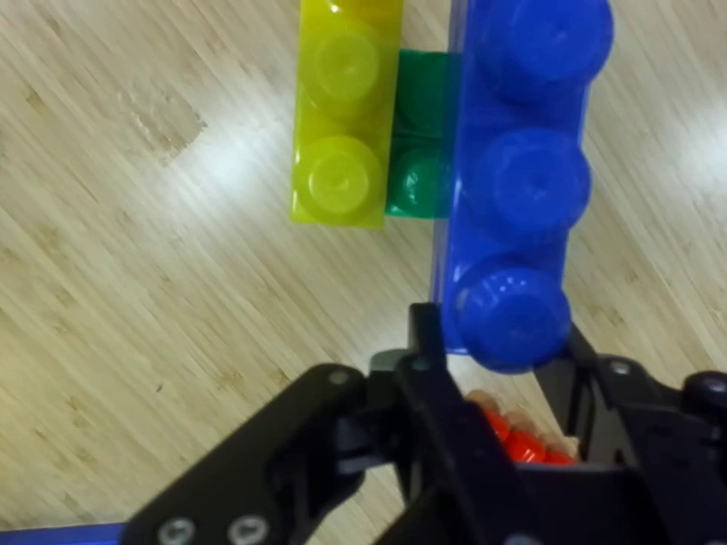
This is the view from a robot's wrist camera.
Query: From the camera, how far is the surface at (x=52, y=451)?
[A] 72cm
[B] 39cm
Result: B
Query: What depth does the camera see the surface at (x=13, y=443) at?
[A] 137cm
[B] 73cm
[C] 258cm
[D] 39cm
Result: D
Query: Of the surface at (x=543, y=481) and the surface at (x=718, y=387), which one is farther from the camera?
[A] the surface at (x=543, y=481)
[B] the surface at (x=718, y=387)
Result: B
